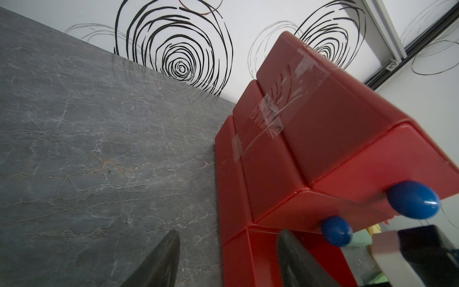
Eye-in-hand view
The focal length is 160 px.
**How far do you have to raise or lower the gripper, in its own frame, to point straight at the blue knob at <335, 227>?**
down: 6.8 cm

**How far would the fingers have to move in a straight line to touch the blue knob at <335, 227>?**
14.8 cm

